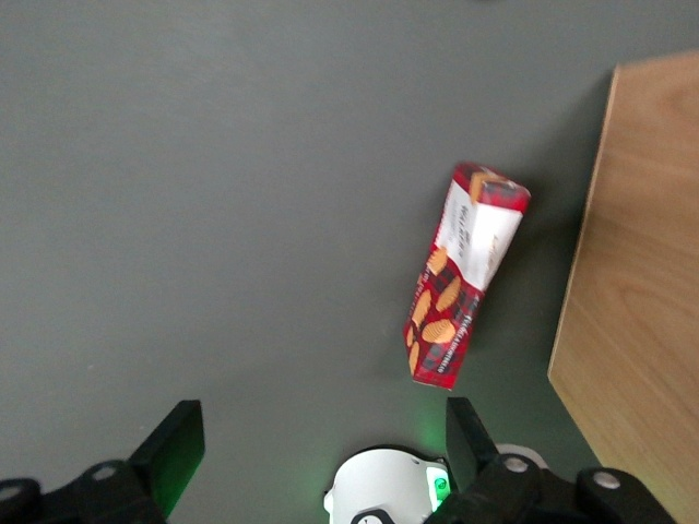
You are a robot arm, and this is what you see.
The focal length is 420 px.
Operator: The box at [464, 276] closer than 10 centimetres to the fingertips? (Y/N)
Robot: N.
